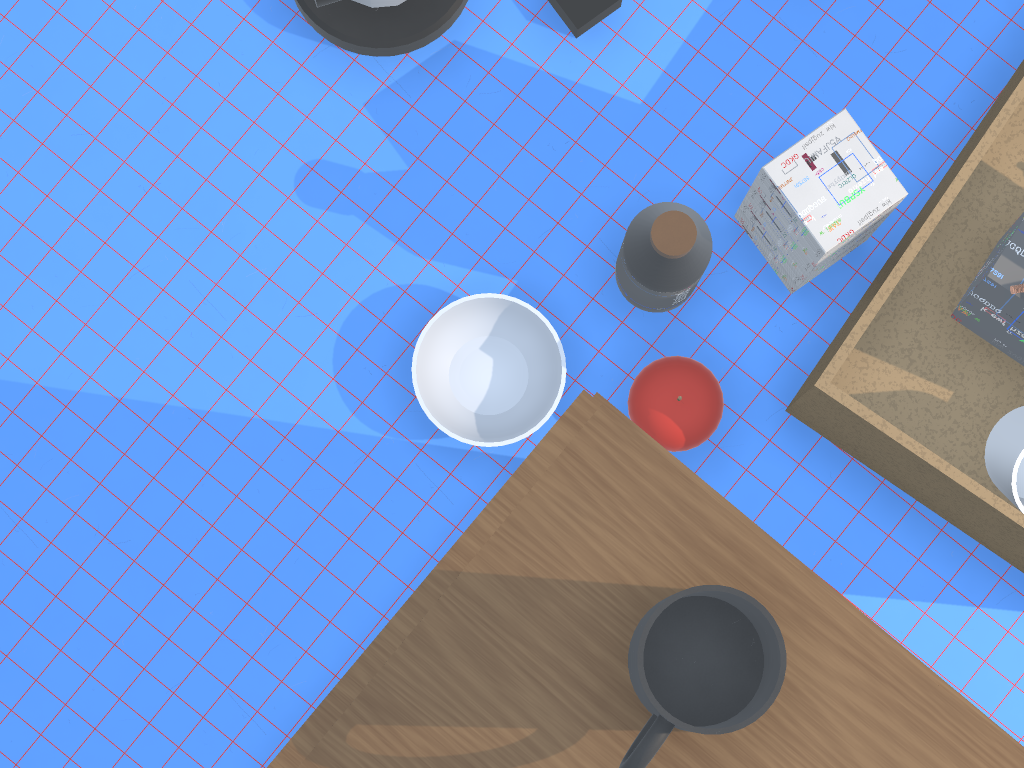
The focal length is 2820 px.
Would you say the mug at (703, 666) lies more than 70 centimetres from where the camera is? Return a boolean.
Answer: True
Are the camera and the box at (819, 201) separated by more than 140 centimetres? Return a boolean.
Answer: True
Tell me the distance from the camera to the surface at (662, 4). I need it in cm.
Answer: Approx. 204 centimetres
From where this photo was taken, how far away is the bowl at (488, 370) (cm)?
Answer: Approx. 200 centimetres
Checking: how far is the surface at (363, 340) from my camera right now (cm)?
Answer: Approx. 201 centimetres
At what distance from the camera does the surface at (727, 612) appear (cm)?
Answer: Approx. 149 centimetres
